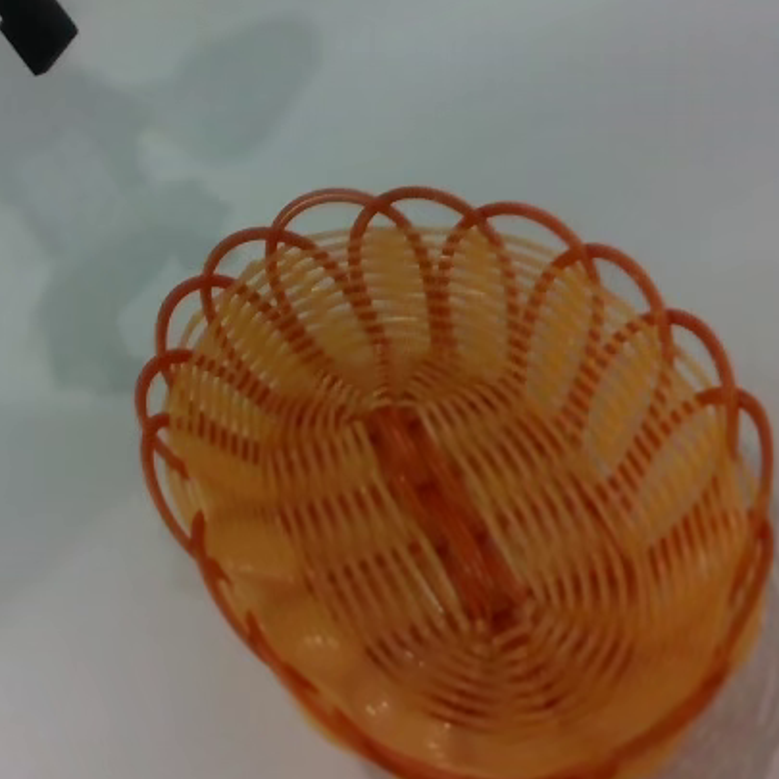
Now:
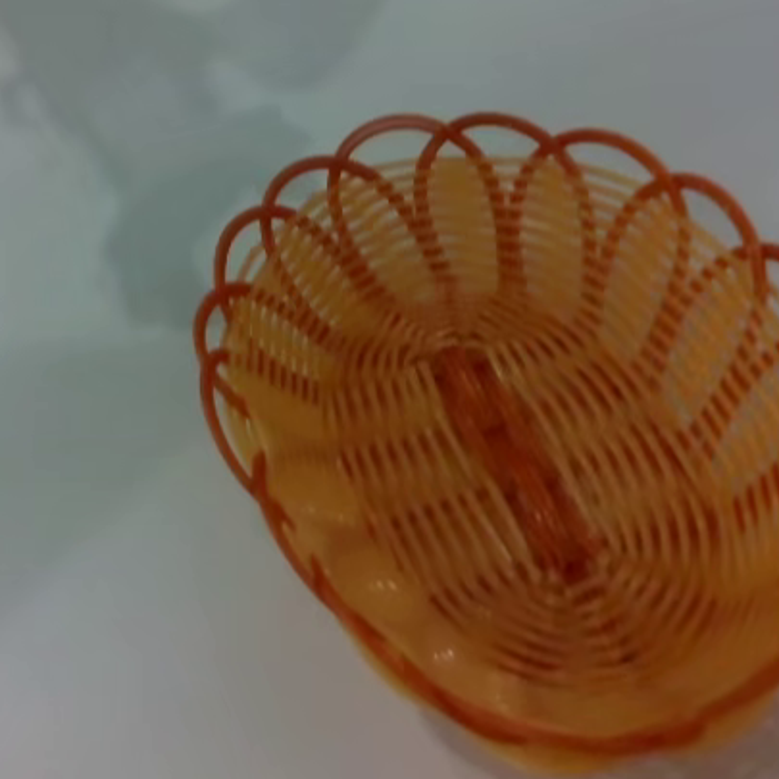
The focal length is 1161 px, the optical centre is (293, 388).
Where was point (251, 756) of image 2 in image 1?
out of view
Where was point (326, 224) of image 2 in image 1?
[264, 291]
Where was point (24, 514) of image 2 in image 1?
out of view
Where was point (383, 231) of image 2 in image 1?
[320, 297]
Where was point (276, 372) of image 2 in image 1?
[216, 434]
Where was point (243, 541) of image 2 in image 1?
[180, 601]
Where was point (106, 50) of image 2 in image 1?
[41, 125]
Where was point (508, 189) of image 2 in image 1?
[436, 257]
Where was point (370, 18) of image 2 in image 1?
[297, 94]
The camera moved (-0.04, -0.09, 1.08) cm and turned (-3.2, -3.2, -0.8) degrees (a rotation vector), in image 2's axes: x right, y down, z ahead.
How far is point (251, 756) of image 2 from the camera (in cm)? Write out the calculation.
Same point in image 1: out of view, so can't triangulate
Depth by eye ~ 27.3 cm
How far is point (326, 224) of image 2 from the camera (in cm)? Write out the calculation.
Same point in image 1: (264, 291)
Lens distortion: small
Without the rotation = (264, 291) rotated by (3.2, 3.2, 0.8) degrees = (331, 225)
Parallax in x = 331 - 326 = 5 px, too small to triangulate
Depth by eye ~ 32.5 cm
